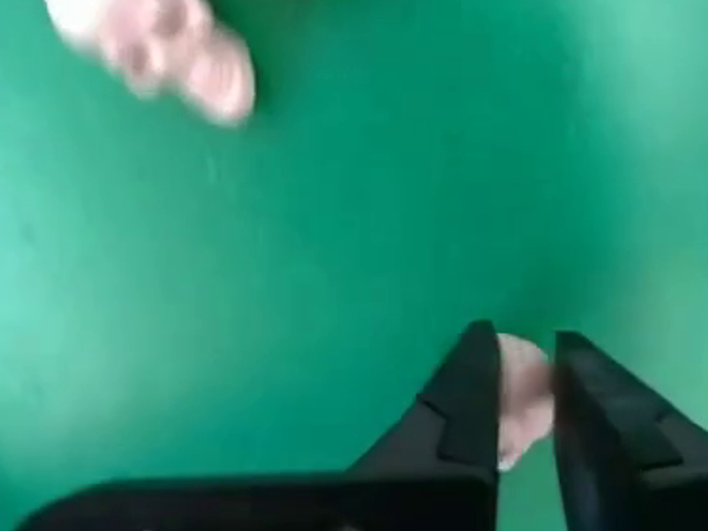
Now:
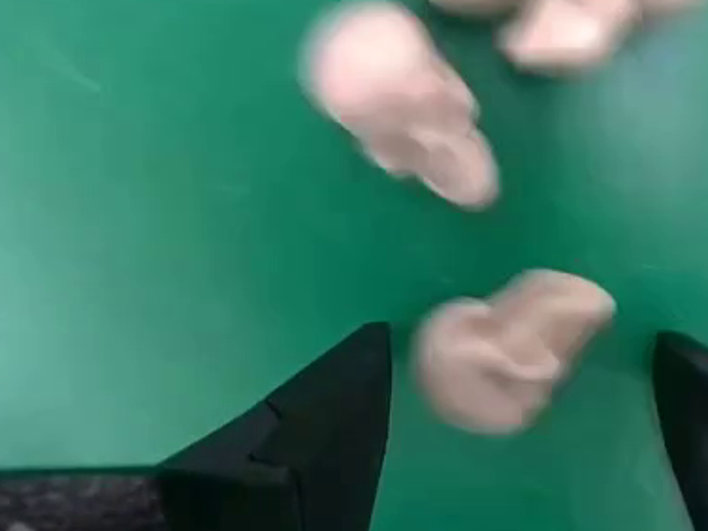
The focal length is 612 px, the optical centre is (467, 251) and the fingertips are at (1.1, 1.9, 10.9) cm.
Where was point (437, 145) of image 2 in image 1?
[178, 59]
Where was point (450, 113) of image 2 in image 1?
[188, 26]
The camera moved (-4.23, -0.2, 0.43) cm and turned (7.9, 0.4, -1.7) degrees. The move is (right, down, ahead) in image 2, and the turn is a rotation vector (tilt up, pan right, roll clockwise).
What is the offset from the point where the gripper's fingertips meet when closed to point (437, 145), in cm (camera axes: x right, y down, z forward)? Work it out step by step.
Match in image 1: (178, 59)
Lens distortion: small
Without the rotation = (178, 59) rotated by (-7.9, -0.4, 1.7) degrees = (187, 140)
Shift in x = 187 - 437 = -250 px
Pixels from centre = 187 - 467 = -280 px
Depth = (focal length · move right - pixels from centre · move ahead) / shift = (612 · (-4.23) - (-280) · 0.43) / (-250) = (-2588.76 - (-120.4)) / (-250) = -2468.36 / (-250) = 9.9 cm
Right of the camera = (x - centre x) · depth / focal length = (437 - 467) · 9.9 / 612 = -0.5 cm
Down from the camera = (y - centre y) · depth / focal length = (145 - 251) · 9.9 / 612 = -1.7 cm
From the fingertips = (right, down, depth) - fingertips = (-0.5, -1.7, 9.9) - (1.1, 1.9, 10.9) = (-1.6, -3.6, -1.0) cm
Between the fingers? no
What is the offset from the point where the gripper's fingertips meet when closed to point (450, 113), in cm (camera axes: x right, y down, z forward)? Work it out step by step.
Match in image 1: (188, 26)
Lens distortion: small
Without the rotation = (188, 26) rotated by (-7.9, -0.4, 1.7) degrees = (200, 109)
Shift in x = 200 - 450 = -250 px
Pixels from centre = 200 - 467 = -267 px
Depth = (focal length · move right - pixels from centre · move ahead) / shift = (612 · (-4.23) - (-267) · 0.43) / (-250) = (-2588.76 - (-114.81)) / (-250) = -2473.95 / (-250) = 9.9 cm
Right of the camera = (x - centre x) · depth / focal length = (450 - 467) · 9.9 / 612 = -0.3 cm
Down from the camera = (y - centre y) · depth / focal length = (113 - 251) · 9.9 / 612 = -2.2 cm
From the fingertips = (right, down, depth) - fingertips = (-0.3, -2.2, 9.9) - (1.1, 1.9, 10.9) = (-1.4, -4.1, -1.0) cm
Between the fingers? no
